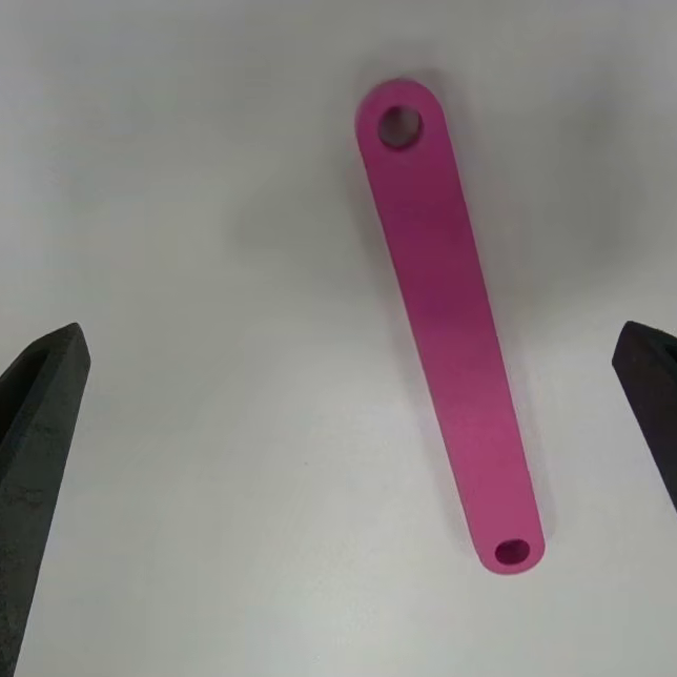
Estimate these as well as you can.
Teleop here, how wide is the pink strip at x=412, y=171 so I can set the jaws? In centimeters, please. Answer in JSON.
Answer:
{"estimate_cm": 1.8}
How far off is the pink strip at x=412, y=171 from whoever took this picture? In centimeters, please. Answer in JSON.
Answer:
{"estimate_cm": 13.7}
